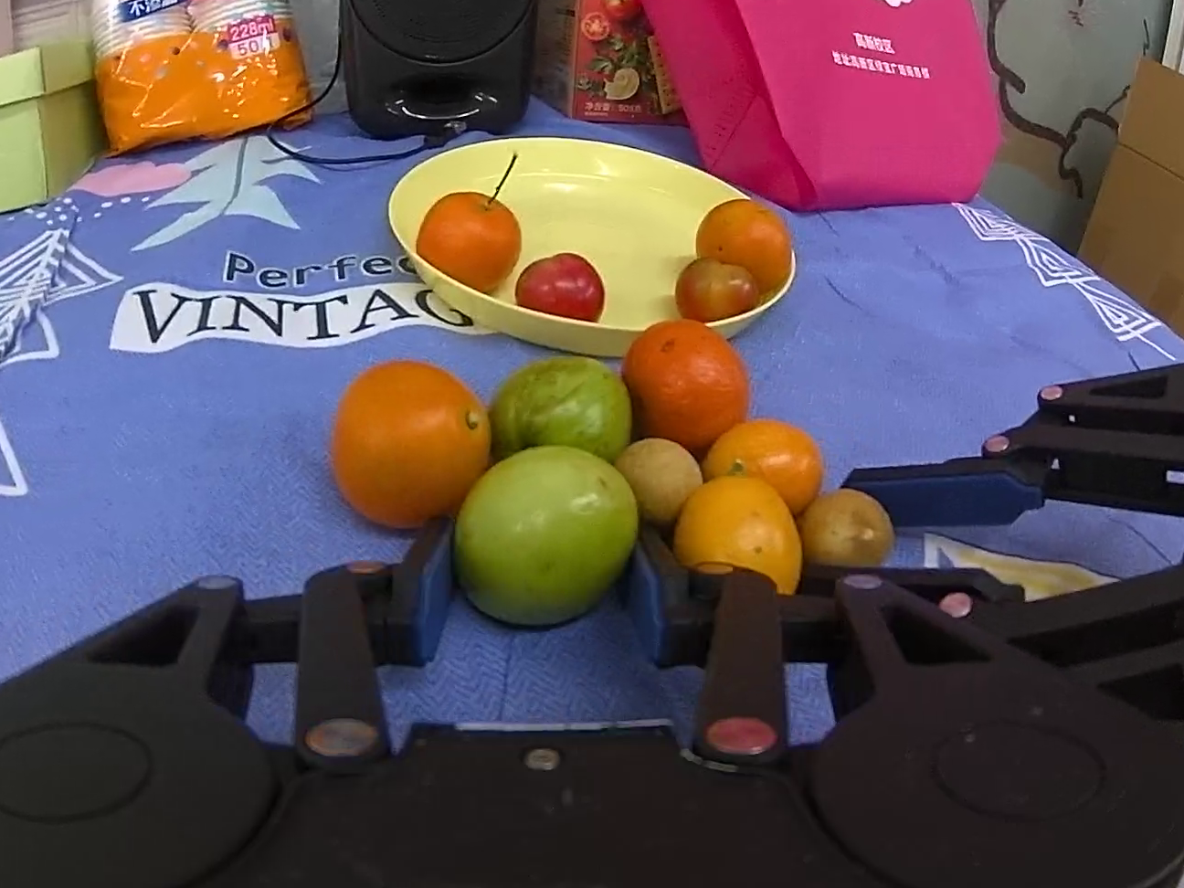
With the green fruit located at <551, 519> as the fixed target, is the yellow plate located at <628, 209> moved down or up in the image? Down.
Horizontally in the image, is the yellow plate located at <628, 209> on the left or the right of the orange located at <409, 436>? Right.
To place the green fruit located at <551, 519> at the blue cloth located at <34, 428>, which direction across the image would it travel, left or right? Left.
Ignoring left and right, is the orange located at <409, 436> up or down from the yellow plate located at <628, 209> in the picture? Down.
